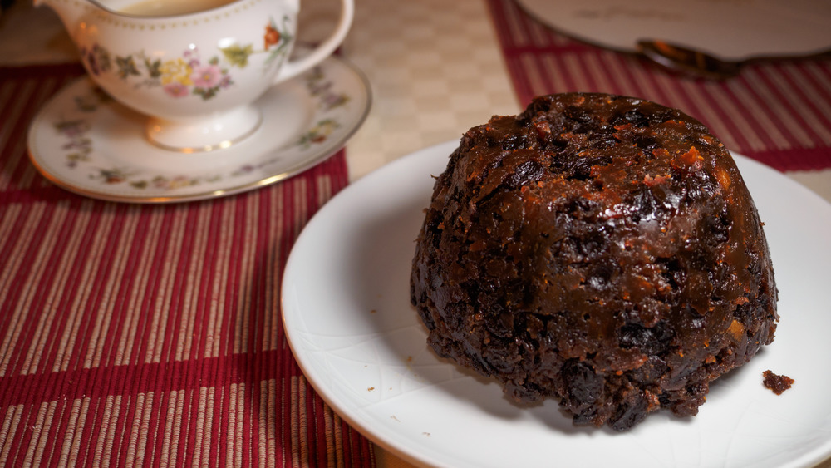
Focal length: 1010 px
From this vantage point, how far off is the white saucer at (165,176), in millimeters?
459 mm
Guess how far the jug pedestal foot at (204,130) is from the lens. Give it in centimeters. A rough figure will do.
48 cm
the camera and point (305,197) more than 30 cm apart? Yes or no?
Yes
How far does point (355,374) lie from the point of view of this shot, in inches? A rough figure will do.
14 in
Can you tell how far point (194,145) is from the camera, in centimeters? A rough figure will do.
48 cm
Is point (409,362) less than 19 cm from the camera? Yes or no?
No
